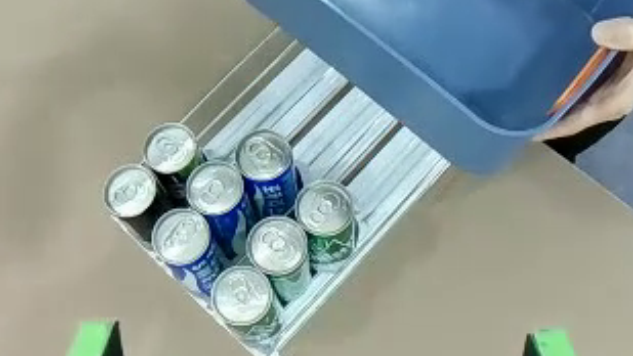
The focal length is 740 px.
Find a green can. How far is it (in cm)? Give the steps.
Pixel: (326, 213)
Endpoints: (306, 229), (356, 217)
Apparent size = sqrt((356 - 306)**2 + (229 - 217)**2) = 51 px
True size ~ 4.4 cm
Distance = focal length * true size / apparent size = 740 * 4.4 / 51 = 63.8 cm
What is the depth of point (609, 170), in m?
1.75
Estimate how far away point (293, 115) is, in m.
0.82
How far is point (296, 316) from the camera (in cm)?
72.9
